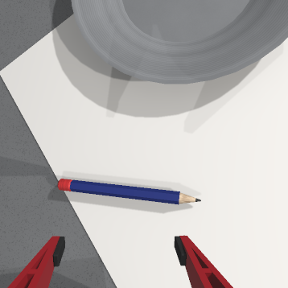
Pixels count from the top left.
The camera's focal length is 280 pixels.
Question: How far must the jaws travel forward to reach the level of the pencil at [126, 191], in mm? A rough figure will do.
Answer: about 74 millimetres

